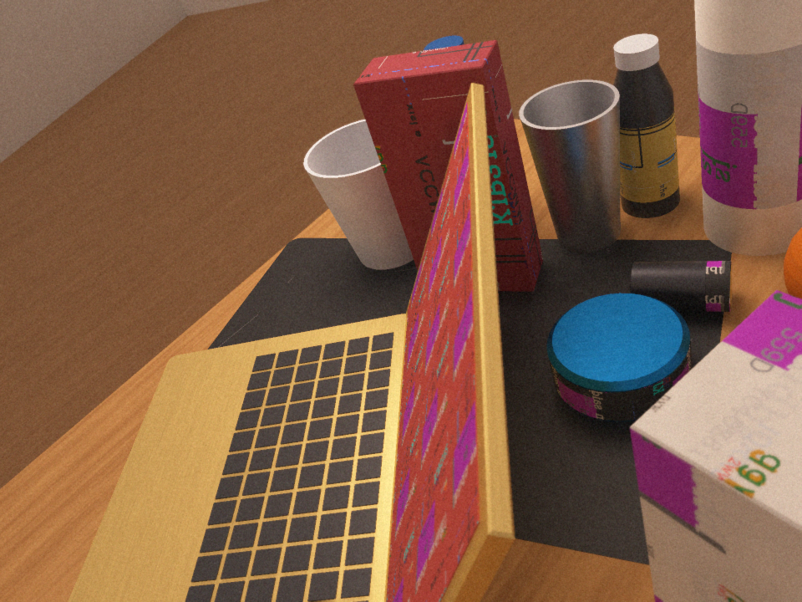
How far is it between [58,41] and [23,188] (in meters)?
0.998

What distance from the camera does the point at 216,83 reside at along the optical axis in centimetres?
332.5

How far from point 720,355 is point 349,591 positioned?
0.867 ft

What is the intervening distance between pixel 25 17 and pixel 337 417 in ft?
12.006

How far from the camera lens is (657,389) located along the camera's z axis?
16.88 inches

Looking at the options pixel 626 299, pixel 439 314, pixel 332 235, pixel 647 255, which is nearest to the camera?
pixel 439 314

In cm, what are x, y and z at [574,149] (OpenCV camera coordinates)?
(11.9, -10.4, 51.2)

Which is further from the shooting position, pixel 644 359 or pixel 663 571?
pixel 644 359

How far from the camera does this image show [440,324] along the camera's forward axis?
378mm

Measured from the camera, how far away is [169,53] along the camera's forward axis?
153.81 inches

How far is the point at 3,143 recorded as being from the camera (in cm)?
335.3

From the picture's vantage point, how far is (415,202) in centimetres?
54.0

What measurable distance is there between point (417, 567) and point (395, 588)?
54 millimetres

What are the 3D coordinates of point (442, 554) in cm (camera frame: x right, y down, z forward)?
(1.5, 9.1, 26.8)

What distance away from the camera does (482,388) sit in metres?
0.258

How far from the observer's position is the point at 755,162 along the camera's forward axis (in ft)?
1.567

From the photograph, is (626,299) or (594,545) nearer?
(594,545)
